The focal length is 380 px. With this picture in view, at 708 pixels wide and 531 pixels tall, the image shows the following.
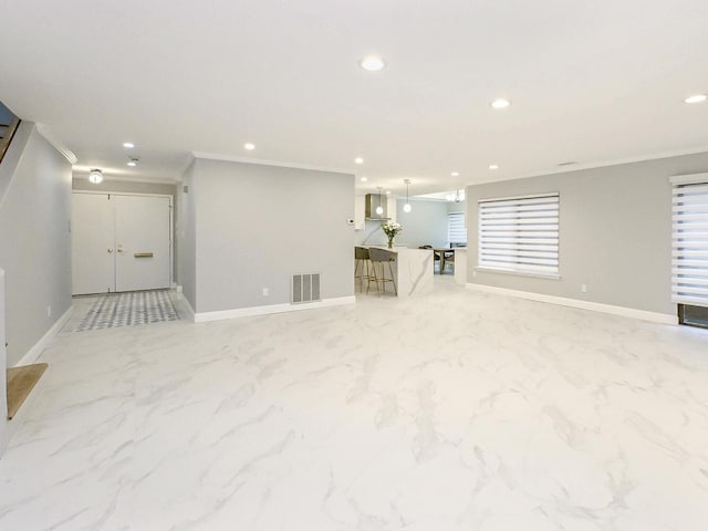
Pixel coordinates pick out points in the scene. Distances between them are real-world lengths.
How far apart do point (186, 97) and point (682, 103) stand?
430 centimetres

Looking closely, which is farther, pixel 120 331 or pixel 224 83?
pixel 120 331

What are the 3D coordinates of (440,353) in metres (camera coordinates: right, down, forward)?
(0.91, 0.92, 4.00)

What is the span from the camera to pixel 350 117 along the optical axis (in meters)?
3.73

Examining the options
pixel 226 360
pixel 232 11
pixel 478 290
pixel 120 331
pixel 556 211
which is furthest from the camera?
pixel 478 290

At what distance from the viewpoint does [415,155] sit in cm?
549

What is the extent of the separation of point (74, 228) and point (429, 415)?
785 centimetres

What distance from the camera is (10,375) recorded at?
296 centimetres

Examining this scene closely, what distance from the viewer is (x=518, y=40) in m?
2.27

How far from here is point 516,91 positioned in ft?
10.0

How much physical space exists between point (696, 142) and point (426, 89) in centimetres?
402

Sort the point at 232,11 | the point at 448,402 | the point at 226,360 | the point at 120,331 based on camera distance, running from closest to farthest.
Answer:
the point at 232,11 < the point at 448,402 < the point at 226,360 < the point at 120,331

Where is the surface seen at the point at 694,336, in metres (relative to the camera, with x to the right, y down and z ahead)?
(4.15, 0.87, 4.65)

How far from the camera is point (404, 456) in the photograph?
2.16 metres

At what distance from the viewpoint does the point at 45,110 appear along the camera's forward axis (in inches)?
141

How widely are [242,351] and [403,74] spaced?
120 inches

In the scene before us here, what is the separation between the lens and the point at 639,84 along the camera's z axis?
2.92 meters

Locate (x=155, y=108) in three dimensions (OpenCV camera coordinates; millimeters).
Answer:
(-1841, -1451, 3535)

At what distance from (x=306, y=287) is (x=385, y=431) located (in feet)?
13.4

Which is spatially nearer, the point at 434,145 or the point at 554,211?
the point at 434,145

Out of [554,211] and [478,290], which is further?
[478,290]

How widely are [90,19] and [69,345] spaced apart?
3.55m

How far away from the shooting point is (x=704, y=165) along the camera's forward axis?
4973 millimetres
